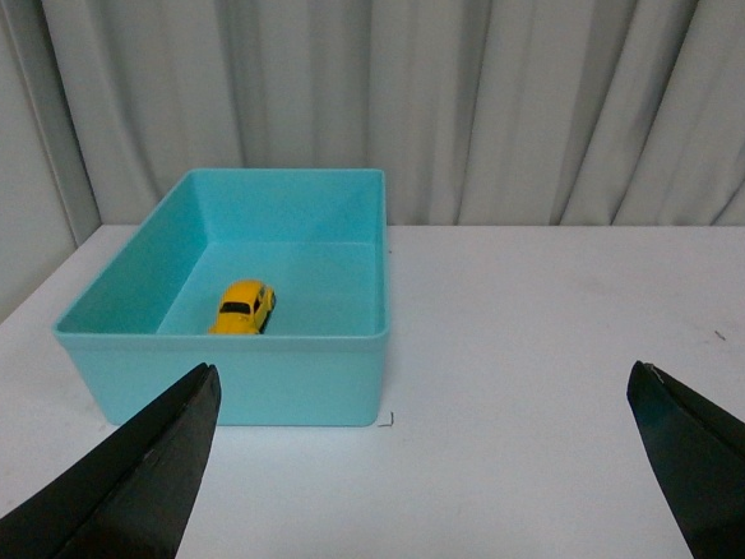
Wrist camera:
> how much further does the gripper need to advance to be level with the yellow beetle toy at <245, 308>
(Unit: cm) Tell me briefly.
Estimated 30.6 cm.
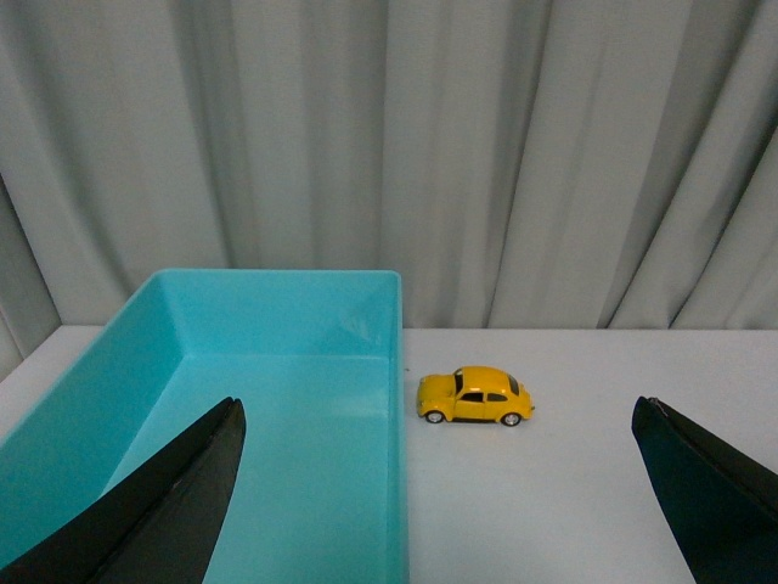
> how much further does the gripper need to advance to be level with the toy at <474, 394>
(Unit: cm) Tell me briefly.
Estimated 25.1 cm.
